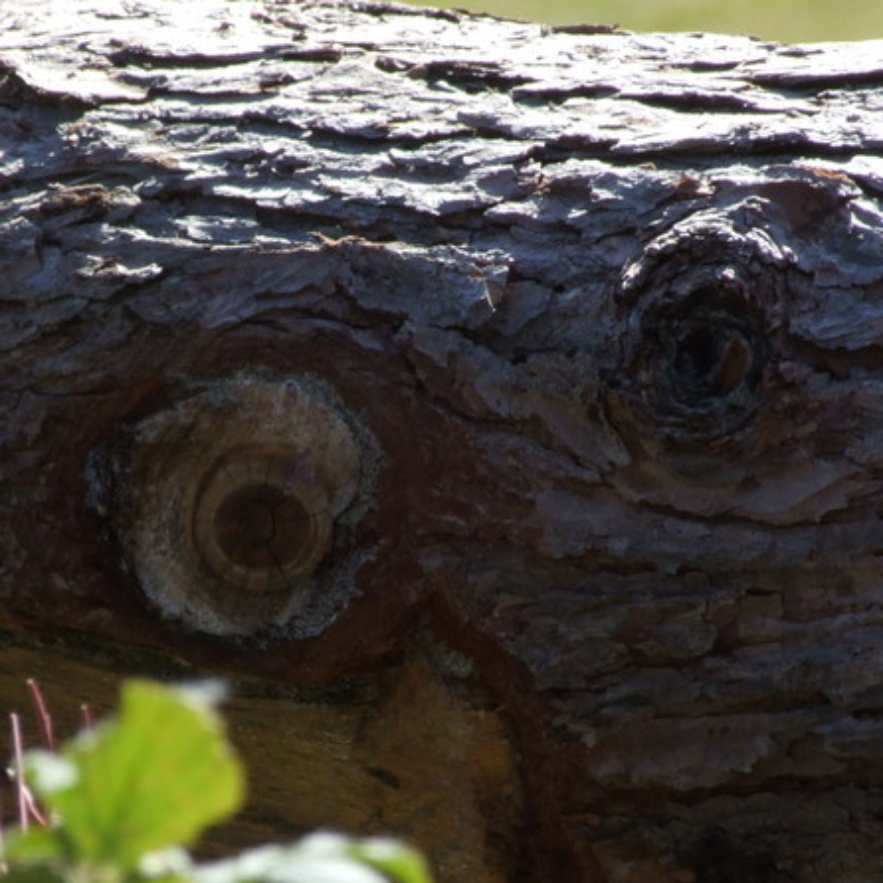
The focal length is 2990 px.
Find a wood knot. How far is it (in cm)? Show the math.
Location: (246, 505)
Endpoints: (181, 622), (315, 381)
Apparent size = √((315 - 181)² + (622 - 381)²) = 276 px
Actual size ≈ 9.9 cm
Depth = focal length · actual size / apparent size = 2990 · 9.9 / 276 = 107.2 cm
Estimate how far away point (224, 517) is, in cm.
106.5
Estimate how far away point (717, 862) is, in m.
1.053
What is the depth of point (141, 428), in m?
1.073
